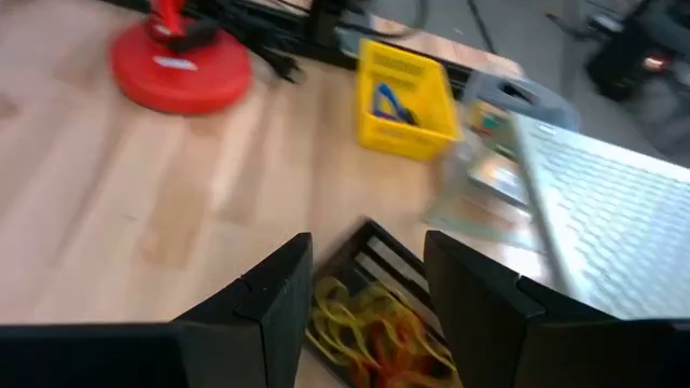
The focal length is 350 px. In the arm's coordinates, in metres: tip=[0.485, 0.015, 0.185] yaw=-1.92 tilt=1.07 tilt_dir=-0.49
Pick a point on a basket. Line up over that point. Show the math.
Basket: pixel (391, 66)
Spot straight below the gripper: (292, 380)
Offset right in the picture ≈ 0.092 m
Offset up in the picture ≈ 0.377 m
Picture right, in the arm's axes = (cos(yaw), sin(yaw)) = (cos(-1.92), sin(-1.92)) = (-0.342, -0.940)
Picture up, in the arm's axes = (-sin(yaw), cos(yaw)) = (0.940, -0.342)
Move = offset right · picture right + offset up · picture up = 0.092 · (-0.342, -0.940) + 0.377 · (0.940, -0.342) = (0.323, -0.215) m
Goal = tip + move = (0.485, 0.015) + (0.323, -0.215) = (0.808, -0.200) m
Distance to move = √(0.323² + (-0.215)²) = 0.388 m
Lined up before the move (within 0.02 m)? 0.388 ≥ 0.02, so no
